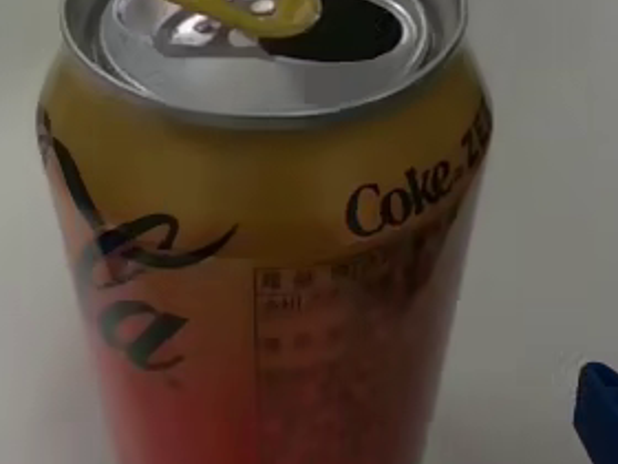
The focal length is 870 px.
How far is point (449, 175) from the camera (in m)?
0.11
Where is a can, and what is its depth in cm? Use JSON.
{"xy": [263, 239], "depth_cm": 10.4}
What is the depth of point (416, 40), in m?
0.12
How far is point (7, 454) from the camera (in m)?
0.20
